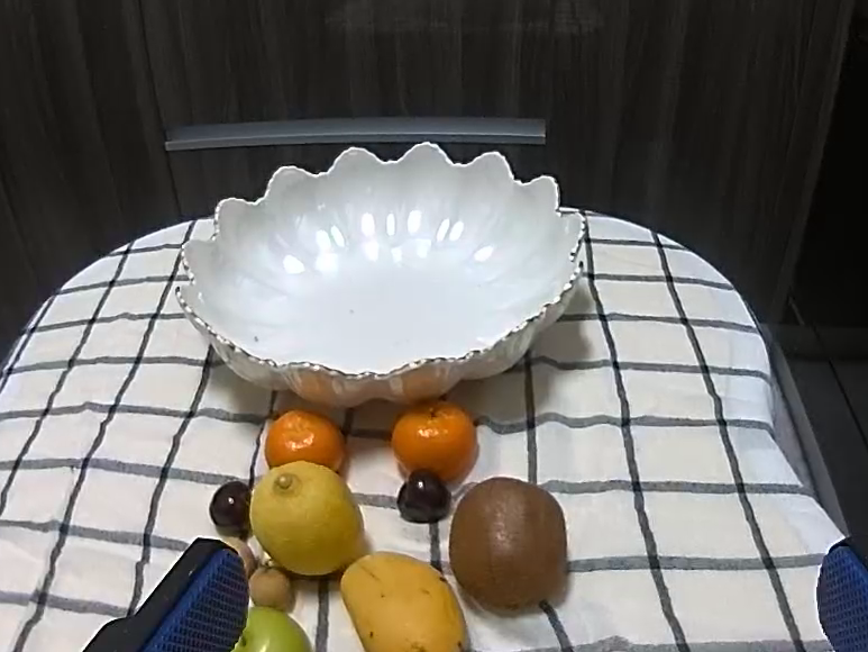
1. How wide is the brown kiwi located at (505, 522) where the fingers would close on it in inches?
around 2.1 inches
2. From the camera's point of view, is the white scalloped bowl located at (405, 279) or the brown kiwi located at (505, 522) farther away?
the white scalloped bowl
